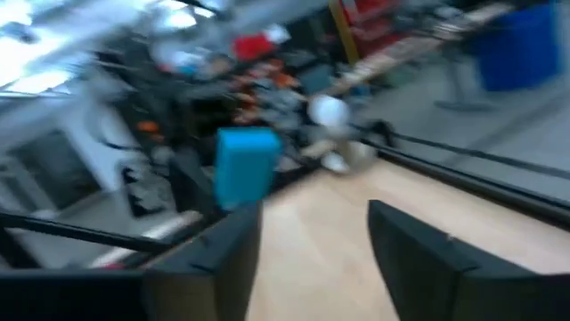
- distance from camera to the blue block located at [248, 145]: 19.3 cm
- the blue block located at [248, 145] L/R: left
